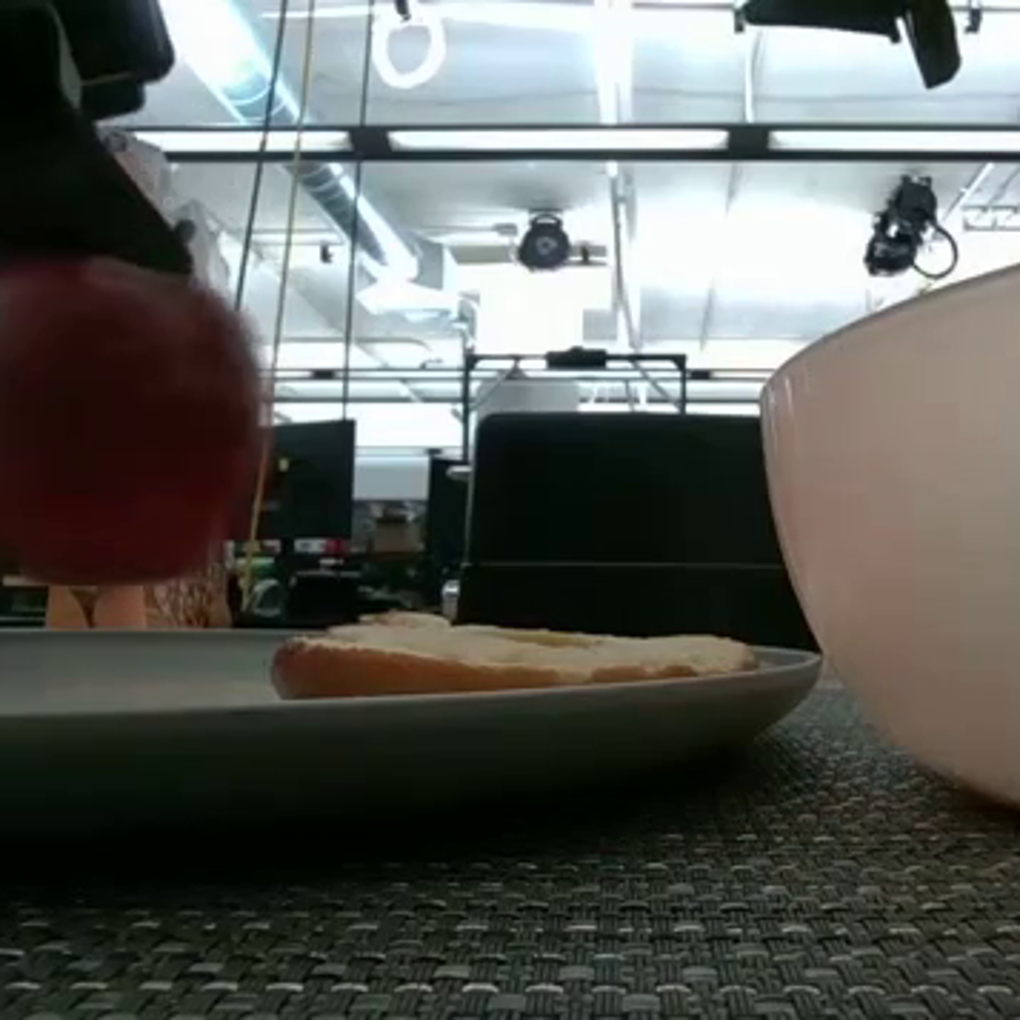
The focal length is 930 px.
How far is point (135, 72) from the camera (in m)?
0.32
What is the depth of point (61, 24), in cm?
29.3
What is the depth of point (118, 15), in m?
0.30
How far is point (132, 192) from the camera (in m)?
0.25
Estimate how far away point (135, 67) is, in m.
0.32
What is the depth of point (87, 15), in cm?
29.5
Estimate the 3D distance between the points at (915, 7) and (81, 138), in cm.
41.3
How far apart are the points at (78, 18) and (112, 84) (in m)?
0.03
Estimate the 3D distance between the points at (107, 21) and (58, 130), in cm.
7.4
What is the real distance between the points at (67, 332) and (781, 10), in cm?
36.0
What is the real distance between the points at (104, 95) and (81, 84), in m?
0.02
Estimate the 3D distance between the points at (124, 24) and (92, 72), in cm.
2.0
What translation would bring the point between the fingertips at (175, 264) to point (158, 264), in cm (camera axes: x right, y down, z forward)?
-0.2, 0.2, -0.6
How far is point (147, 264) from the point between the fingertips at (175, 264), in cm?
0.8
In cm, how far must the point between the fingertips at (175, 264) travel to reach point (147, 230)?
1.1
